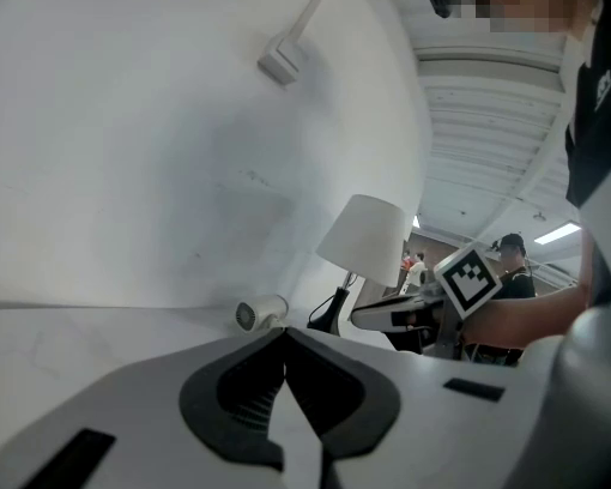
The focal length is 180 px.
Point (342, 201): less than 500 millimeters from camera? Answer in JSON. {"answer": false}
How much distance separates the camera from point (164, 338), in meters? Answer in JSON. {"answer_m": 0.226}
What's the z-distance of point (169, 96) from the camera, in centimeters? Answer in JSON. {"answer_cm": 18.6}
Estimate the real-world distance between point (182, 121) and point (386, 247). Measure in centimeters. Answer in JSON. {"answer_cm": 44.1}
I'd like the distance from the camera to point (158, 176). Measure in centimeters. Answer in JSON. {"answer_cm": 22.3}
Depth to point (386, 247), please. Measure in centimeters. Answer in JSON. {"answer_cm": 36.3}
